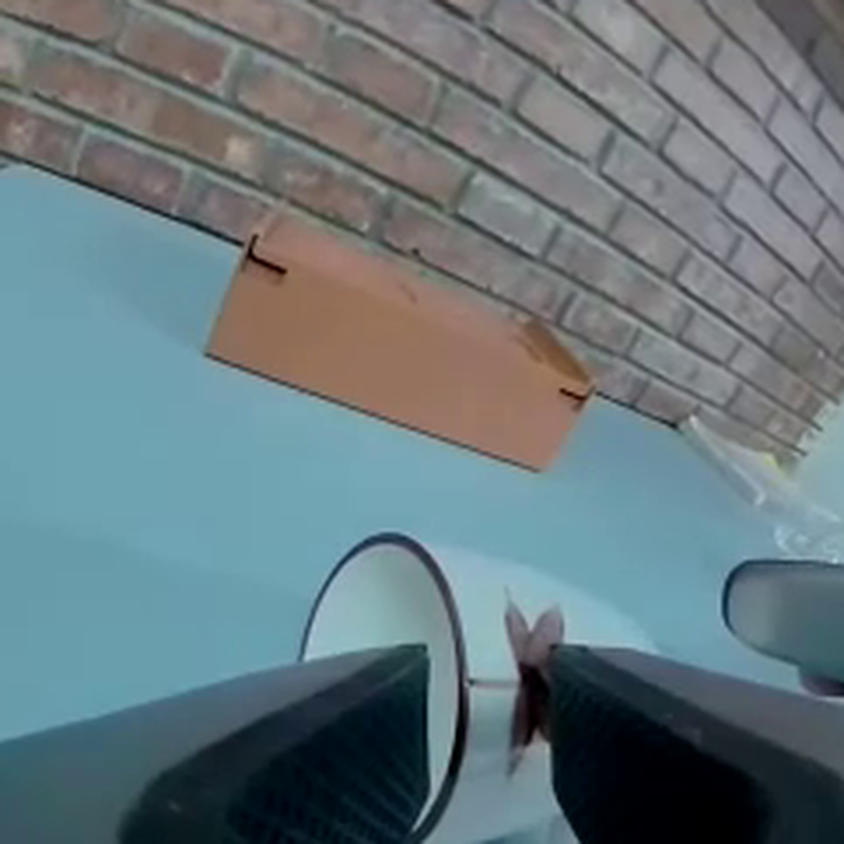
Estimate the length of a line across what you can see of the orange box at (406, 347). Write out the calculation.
True span ≈ 23.1 cm
Edges: (232, 280), (575, 412)
Span in pixels = √((575 − 232)² + (412 − 280)²) = 368 px
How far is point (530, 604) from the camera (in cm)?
11.5
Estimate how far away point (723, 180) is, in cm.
59.7
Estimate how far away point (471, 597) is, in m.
0.110
